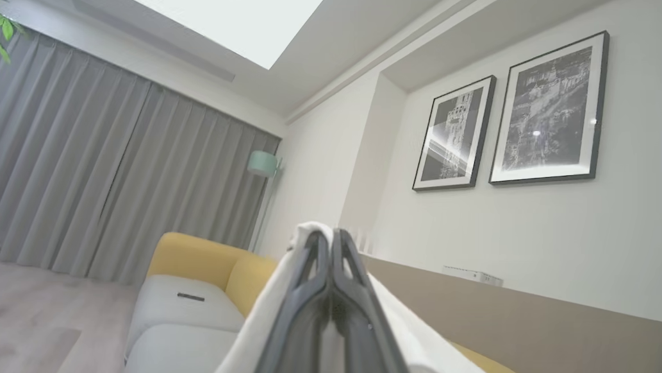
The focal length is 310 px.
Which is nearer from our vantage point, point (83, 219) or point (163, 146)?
point (83, 219)

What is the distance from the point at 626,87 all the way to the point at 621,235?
56.2cm

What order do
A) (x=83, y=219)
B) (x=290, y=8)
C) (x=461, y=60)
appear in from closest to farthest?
(x=461, y=60)
(x=290, y=8)
(x=83, y=219)

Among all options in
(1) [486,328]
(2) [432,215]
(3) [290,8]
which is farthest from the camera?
(3) [290,8]

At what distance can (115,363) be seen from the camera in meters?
1.48

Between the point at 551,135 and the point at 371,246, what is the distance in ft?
3.79

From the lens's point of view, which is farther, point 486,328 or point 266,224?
point 266,224

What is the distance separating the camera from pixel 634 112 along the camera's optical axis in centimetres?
107.9

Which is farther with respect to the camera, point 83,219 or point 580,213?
point 83,219

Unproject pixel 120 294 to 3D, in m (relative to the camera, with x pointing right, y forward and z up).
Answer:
(-1.864, 2.640, -0.952)

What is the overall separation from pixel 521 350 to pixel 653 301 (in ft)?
1.32

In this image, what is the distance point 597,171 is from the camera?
1111 mm

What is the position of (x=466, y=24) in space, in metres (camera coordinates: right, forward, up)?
(0.723, 1.733, 0.865)

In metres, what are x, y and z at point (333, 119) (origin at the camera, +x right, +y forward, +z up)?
(0.020, 2.749, 0.574)

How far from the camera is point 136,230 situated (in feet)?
10.25

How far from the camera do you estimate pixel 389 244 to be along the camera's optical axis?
1.94 m

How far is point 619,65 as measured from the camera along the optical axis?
1.19 meters

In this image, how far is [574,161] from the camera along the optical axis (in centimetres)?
117.3

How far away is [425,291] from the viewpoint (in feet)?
4.07

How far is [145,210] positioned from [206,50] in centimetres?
172.5

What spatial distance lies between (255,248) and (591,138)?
2.95 metres

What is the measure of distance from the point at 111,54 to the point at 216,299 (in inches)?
109.58

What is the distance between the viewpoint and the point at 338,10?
90.01 inches
